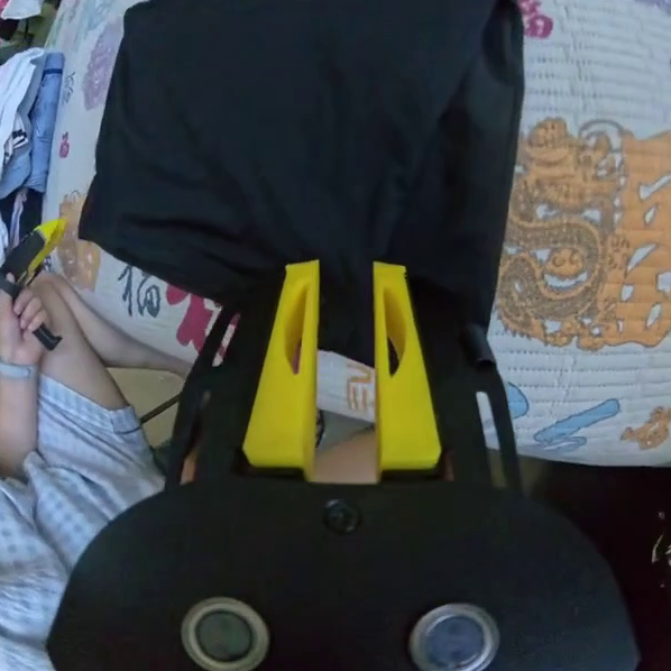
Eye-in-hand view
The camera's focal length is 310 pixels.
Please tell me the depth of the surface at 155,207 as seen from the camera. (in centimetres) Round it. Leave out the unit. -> 25
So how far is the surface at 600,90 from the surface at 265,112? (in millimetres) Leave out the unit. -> 233
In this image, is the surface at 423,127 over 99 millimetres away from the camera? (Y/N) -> Y.
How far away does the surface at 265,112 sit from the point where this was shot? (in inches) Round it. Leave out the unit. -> 7
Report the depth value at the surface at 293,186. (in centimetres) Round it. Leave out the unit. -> 20
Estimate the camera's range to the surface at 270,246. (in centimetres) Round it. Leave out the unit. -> 22
